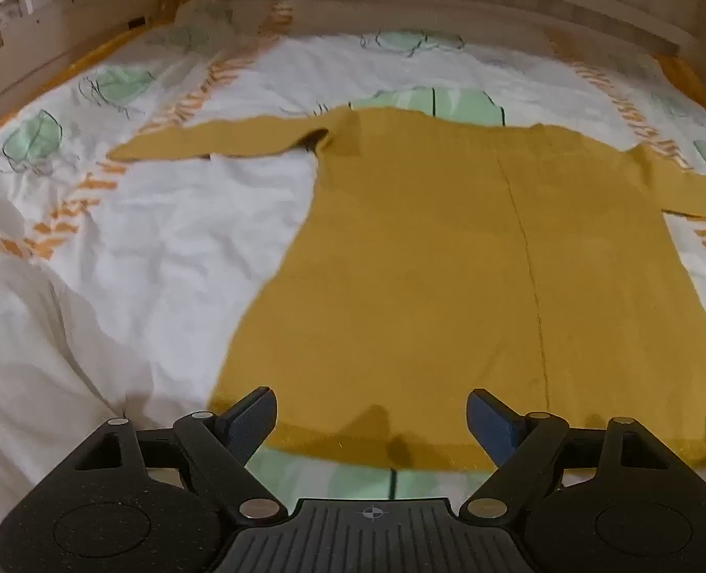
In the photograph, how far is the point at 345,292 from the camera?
0.270 metres

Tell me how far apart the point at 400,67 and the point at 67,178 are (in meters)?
0.607

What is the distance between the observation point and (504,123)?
1.571 ft

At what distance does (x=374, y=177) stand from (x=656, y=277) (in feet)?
0.940

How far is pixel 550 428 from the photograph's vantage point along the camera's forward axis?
86 mm

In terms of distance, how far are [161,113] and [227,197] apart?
14.16 inches

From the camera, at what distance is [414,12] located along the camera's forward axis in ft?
2.985

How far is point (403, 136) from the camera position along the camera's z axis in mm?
444

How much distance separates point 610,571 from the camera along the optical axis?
0.036 metres

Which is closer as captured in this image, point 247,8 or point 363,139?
point 363,139

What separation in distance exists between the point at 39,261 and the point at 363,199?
35.0 centimetres

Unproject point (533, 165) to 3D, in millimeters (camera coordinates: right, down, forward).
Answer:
(203, -140, 390)

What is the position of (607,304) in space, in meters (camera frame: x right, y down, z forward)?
(0.193, 0.011, 0.248)

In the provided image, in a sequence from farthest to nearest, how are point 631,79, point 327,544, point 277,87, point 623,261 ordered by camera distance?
point 631,79
point 277,87
point 623,261
point 327,544

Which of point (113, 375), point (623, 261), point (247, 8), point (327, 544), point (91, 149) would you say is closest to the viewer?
point (327, 544)

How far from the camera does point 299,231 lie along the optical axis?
0.319 meters

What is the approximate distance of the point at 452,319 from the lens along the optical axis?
250 millimetres

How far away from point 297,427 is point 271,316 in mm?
81

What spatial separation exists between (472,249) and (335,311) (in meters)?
0.123

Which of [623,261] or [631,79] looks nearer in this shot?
[623,261]

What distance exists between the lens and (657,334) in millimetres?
225

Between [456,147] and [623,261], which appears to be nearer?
[623,261]

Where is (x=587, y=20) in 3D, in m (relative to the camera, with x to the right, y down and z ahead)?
(0.737, -0.884, 0.857)
